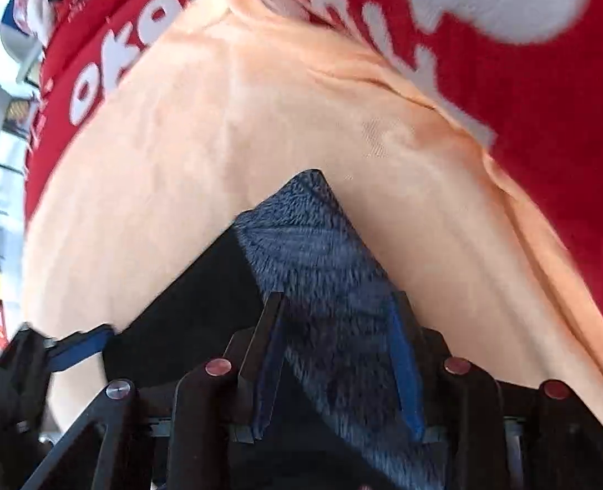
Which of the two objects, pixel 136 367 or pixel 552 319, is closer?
pixel 552 319

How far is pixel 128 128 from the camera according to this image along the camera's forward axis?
10.69 inches

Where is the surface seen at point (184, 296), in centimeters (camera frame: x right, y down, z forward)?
(-7.2, 3.2, 20.1)

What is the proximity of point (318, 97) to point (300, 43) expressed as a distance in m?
0.05

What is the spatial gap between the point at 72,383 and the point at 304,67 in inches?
12.37

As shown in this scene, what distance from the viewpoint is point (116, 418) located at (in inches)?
2.58

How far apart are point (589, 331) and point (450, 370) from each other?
0.261 ft

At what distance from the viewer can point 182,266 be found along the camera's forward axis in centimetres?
21.1

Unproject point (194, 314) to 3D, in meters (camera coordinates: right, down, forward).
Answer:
(-0.064, 0.042, 0.194)

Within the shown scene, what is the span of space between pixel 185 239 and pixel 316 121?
0.364ft

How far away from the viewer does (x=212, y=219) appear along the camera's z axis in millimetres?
207

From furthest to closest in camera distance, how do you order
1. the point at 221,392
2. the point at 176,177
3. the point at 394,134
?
the point at 176,177, the point at 394,134, the point at 221,392

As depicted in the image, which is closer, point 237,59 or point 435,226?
point 435,226

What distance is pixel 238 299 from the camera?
18.1cm

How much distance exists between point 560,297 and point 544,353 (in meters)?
0.03

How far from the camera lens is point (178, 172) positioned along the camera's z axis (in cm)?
22.8

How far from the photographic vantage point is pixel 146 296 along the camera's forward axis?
0.726 ft

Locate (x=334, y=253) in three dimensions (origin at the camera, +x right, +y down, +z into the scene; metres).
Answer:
(0.014, 0.004, 0.146)

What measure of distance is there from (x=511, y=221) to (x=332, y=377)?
9.7 cm

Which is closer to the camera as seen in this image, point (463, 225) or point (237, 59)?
point (463, 225)

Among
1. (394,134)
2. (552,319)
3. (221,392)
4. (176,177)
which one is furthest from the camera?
(176,177)

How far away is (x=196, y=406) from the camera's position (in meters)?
0.07

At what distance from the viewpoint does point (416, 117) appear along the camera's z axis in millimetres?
149
